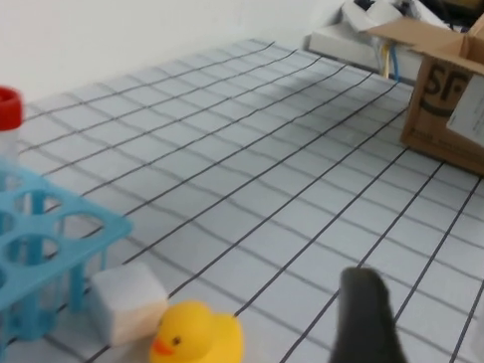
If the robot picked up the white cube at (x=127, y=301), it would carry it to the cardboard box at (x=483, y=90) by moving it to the right in the frame.
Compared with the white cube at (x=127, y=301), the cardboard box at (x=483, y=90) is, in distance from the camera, farther.
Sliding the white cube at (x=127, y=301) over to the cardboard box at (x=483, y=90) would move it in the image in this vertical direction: up.
